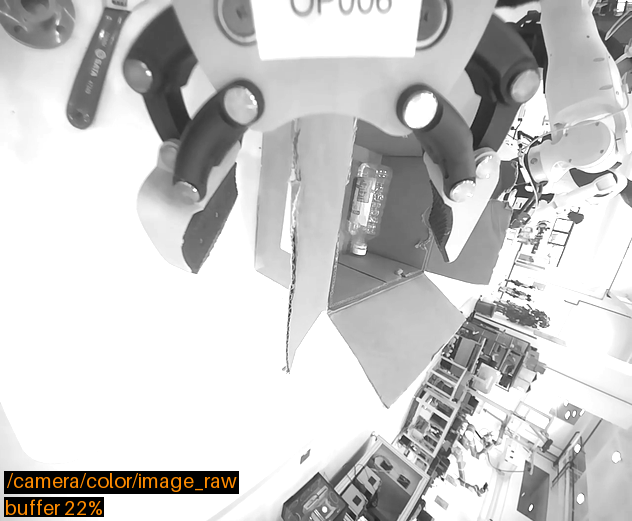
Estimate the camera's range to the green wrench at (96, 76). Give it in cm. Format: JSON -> {"answer_cm": 18.4}
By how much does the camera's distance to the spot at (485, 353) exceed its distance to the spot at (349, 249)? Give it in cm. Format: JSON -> {"answer_cm": 435.3}
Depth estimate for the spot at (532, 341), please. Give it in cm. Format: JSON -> {"answer_cm": 491.1}
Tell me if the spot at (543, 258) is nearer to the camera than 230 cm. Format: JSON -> {"answer": false}
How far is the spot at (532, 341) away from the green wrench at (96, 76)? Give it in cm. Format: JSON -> {"answer_cm": 687.6}
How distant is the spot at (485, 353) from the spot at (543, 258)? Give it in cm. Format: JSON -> {"answer_cm": 281.6}
